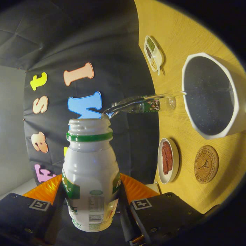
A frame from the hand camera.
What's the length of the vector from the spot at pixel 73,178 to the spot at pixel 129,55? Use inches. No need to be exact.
35in
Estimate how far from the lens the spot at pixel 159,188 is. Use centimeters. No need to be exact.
44cm
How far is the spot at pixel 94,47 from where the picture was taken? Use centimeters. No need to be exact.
68cm
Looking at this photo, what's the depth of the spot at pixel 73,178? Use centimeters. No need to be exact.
8cm
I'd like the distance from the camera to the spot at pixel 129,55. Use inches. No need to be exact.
28in
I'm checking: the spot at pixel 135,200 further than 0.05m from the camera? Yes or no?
Yes
